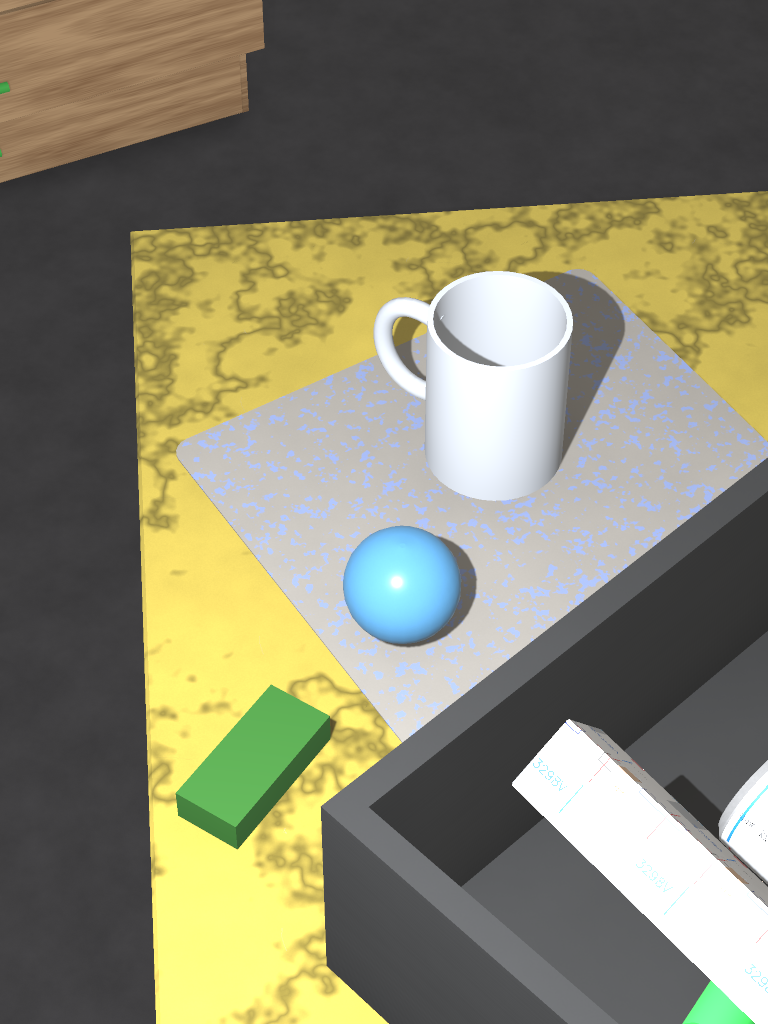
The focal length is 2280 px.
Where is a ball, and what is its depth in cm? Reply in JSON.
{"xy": [402, 584], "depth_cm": 106.4}
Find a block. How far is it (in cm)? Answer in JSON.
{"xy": [253, 766], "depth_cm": 103.5}
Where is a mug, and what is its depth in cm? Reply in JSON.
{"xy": [481, 405], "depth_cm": 111.8}
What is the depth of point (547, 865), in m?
1.017
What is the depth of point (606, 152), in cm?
268.2
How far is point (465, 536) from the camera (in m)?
1.151
